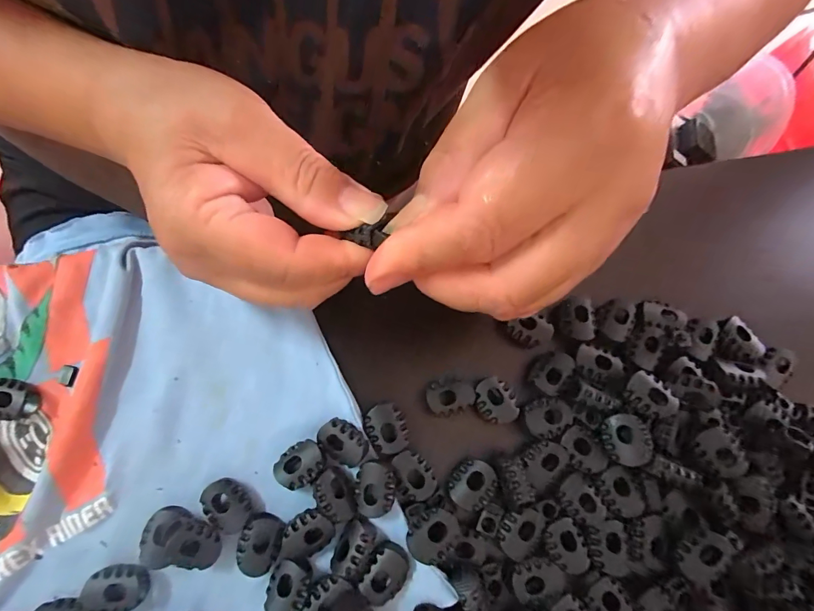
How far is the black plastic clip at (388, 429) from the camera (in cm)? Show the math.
Edges: (386, 403), (386, 456)
Actual size ~ 2.3 cm
Size in the image = 456 - 403 = 53 px
Focal length ~ 390 px
Depth = focal length * actual size / size in the image = 390 * 2.3 / 53 = 16.9 cm
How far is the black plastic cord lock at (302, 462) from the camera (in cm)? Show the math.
Edges: (318, 444), (281, 485)
Actual size ~ 2.3 cm
Size in the image = sqrt((318 - 281)**2 + (485 - 444)**2) = 55 px
Depth = focal length * actual size / size in the image = 390 * 2.3 / 55 = 16.3 cm
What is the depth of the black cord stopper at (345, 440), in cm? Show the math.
Edges: (322, 426), (364, 459)
Actual size ~ 2.3 cm
Size in the image = sqrt((364 - 322)**2 + (459 - 426)**2) = 53 px
Depth = focal length * actual size / size in the image = 390 * 2.3 / 53 = 16.9 cm
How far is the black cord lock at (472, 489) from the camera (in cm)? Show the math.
Edges: (472, 459), (472, 512)
Actual size ~ 2.2 cm
Size in the image = 512 - 459 = 53 px
Depth = focal length * actual size / size in the image = 390 * 2.2 / 53 = 16.2 cm
